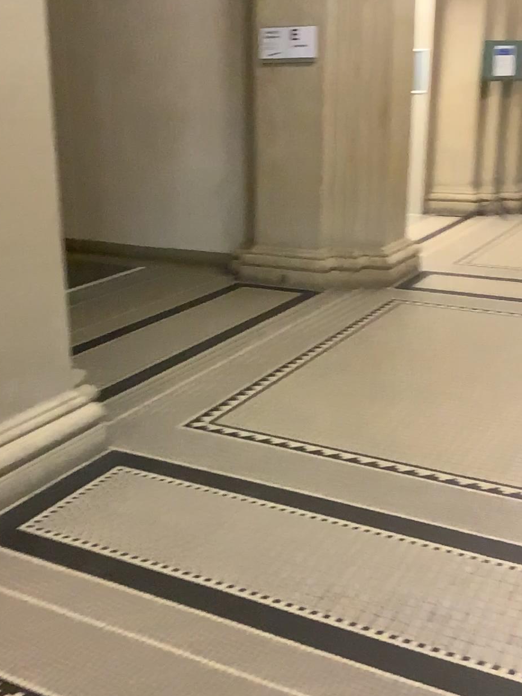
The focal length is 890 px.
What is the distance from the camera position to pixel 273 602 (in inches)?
105

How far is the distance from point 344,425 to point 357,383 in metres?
0.54

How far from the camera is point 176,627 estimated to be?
254cm

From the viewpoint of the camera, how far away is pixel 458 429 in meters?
3.93

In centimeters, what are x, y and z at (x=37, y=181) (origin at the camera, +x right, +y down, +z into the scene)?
(-82, -61, 326)

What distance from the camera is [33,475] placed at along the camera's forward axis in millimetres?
3368

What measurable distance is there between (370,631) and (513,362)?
8.43 feet

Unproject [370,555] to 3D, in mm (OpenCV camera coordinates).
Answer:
(356, 678, 2937)

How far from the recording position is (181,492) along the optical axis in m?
3.36

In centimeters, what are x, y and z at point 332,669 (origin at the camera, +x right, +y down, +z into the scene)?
(19, 85, 237)

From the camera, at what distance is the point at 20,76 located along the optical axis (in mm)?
3091

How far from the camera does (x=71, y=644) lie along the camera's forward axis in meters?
2.45

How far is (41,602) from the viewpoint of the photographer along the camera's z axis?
8.68 ft

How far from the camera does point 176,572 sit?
9.26 feet
